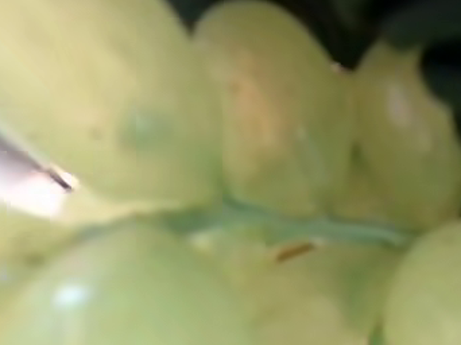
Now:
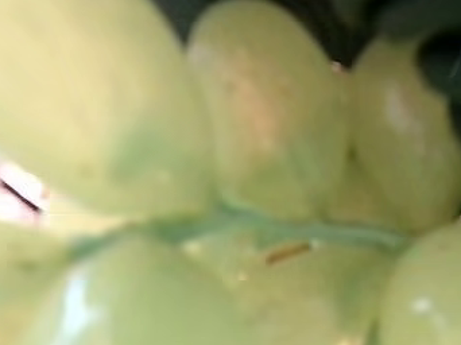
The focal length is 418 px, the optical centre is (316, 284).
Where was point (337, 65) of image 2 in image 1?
moved
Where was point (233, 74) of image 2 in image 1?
moved
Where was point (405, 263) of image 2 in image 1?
moved
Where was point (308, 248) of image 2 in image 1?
moved
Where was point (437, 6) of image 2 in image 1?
on the gripper
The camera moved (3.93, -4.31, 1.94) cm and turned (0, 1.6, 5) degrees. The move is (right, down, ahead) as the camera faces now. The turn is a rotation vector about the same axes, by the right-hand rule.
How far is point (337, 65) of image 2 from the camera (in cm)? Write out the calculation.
In image 1: it moved, so can't triangulate
Estimated depth ≈ 7.2 cm
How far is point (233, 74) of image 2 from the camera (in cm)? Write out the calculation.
In image 1: it moved, so can't triangulate
Estimated depth ≈ 6.3 cm
